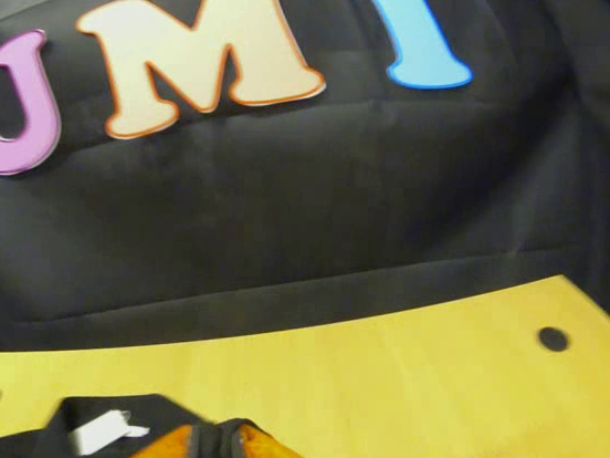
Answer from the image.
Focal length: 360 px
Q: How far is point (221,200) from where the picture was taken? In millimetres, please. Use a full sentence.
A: Measured from the camera, point (221,200) is 622 millimetres away.
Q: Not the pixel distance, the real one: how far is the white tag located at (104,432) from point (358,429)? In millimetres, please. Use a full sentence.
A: Measured point to point, the white tag located at (104,432) and point (358,429) are 285 millimetres apart.
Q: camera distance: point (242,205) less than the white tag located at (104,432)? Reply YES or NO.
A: NO
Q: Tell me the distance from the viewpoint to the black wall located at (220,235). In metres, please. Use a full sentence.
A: The black wall located at (220,235) lies at roughly 0.639 metres from the camera.
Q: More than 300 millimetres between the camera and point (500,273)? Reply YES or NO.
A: YES
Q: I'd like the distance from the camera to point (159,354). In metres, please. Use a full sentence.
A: Along the camera's viewing axis, point (159,354) is 0.469 metres out.
